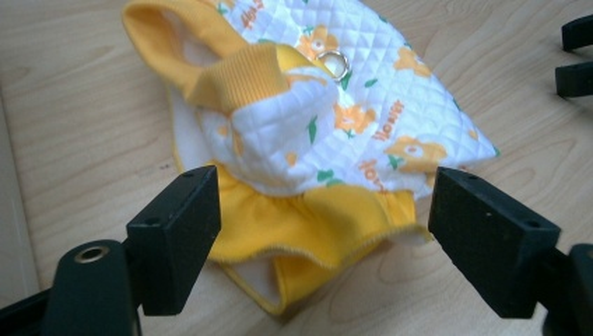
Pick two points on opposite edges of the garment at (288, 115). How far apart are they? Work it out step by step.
Real size ≈ 15.4 cm
Opposite edges: (179, 171), (414, 51)
Size in pixels = √((414 − 179)² + (171 − 51)²) = 264 px
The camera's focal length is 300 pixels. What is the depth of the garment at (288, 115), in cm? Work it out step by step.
Distance from the camera = focal length × real size / size in pixels = 300 × 15.4 / 264 = 17.5 cm
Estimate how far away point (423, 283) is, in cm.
14.1
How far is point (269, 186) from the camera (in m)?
0.129
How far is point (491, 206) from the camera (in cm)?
7.1
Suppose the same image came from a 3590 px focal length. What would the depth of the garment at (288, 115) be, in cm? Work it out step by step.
Distance from the camera = focal length × real size / size in pixels = 3590 × 15.4 / 264 = 209.4 cm
